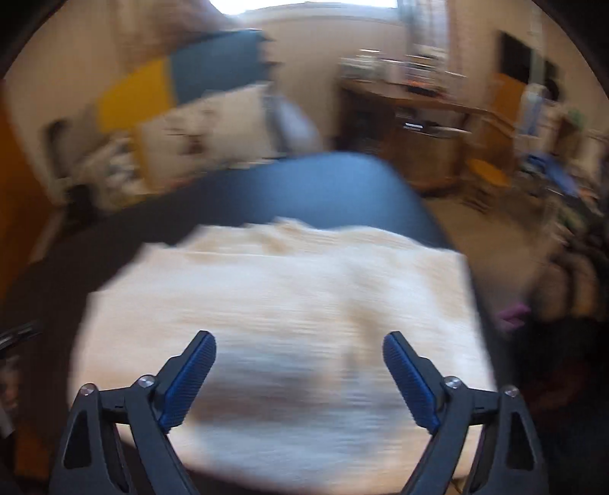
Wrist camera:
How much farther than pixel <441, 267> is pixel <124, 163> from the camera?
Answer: roughly 18.2 inches
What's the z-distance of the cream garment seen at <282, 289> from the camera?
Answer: roughly 9.1 inches
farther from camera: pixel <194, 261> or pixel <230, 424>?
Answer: pixel <194, 261>
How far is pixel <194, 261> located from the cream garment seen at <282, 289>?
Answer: roughly 4.9 inches
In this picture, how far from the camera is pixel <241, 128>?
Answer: roughly 27.7 inches
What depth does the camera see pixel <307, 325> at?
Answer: roughly 8.1 inches
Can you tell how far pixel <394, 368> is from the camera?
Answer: roughly 3.7 inches
